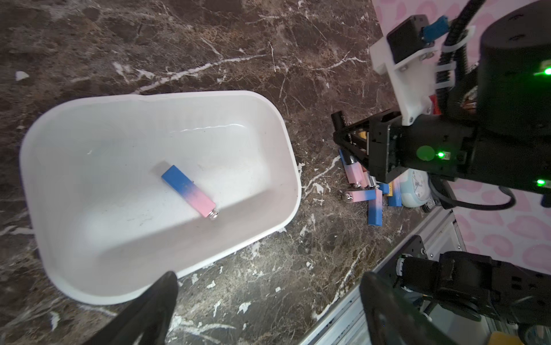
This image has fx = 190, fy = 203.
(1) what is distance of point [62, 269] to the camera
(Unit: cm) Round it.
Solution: Approx. 15 cm
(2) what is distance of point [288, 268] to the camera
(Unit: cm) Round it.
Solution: Approx. 30 cm
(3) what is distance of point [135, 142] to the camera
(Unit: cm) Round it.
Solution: Approx. 23 cm
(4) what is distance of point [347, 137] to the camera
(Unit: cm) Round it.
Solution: Approx. 29 cm
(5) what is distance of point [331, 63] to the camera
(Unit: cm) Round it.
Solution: Approx. 43 cm
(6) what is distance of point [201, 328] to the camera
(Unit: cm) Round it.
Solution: Approx. 24 cm
